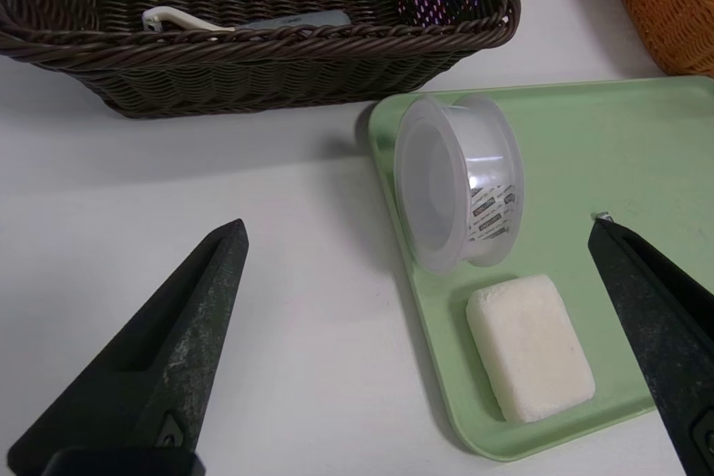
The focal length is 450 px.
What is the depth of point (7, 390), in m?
0.236
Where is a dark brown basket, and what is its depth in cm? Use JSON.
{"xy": [402, 59], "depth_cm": 27.4}
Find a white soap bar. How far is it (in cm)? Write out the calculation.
Position in the image: (527, 342)
Edges: (505, 282), (554, 413)
Apparent span = √((554 - 505)² + (413 - 282)²) = 140 px
Physical span ≈ 8.3 cm
Distance = focal length × physical span / apparent span = 450 × 8.3 / 140 = 26.7 cm
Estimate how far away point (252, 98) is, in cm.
30.7
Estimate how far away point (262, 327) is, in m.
0.275
